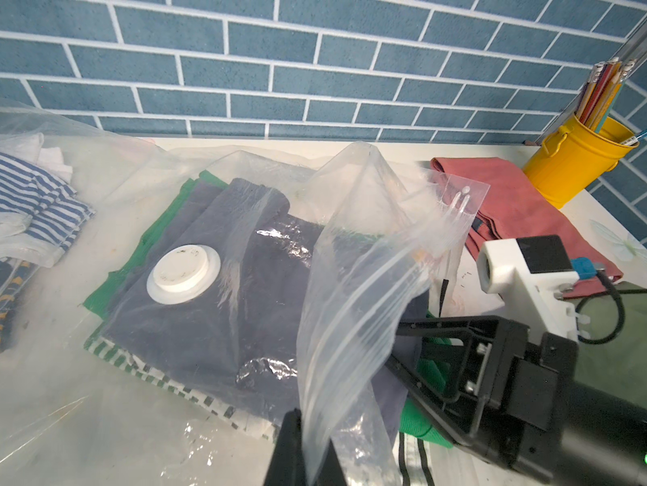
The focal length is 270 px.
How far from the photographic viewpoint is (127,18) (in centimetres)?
29.5

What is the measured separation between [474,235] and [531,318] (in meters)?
0.220

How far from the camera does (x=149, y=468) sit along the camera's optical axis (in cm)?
18.2

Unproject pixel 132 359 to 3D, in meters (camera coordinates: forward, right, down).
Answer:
(0.203, -0.153, 0.087)

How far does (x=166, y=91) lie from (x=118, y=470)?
399 millimetres

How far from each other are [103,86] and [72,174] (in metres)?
0.118

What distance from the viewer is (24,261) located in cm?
22.6

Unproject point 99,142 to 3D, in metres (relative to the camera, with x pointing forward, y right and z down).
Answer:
(0.343, -0.301, -0.126)

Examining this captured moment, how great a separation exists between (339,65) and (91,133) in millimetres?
358

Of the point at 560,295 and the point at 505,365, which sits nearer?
the point at 505,365

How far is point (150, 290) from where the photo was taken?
21.5cm

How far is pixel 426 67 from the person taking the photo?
1.486ft

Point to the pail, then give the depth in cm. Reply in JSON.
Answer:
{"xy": [569, 165], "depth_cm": 44.9}

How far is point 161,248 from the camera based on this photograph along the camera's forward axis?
0.252 meters

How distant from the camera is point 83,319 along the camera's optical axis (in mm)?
221

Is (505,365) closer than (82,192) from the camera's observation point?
Yes

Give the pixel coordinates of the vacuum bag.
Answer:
[363, 274]

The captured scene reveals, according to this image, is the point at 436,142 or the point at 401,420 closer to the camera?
the point at 401,420

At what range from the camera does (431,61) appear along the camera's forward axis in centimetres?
45.0
